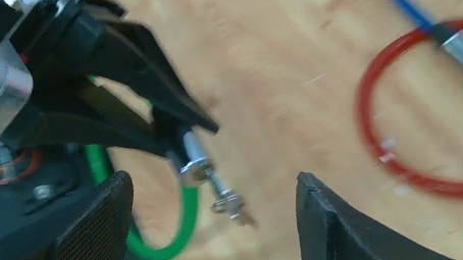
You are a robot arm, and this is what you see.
how far is the key at <227, 203> off the gripper centerline, left or right (centimetres)? Answer: My estimate is 0.3 cm to the right.
Suppose you drive the end effector forward by 8 cm. Would you still come up short of the key at <227, 203>? (Y/N) Answer: N.
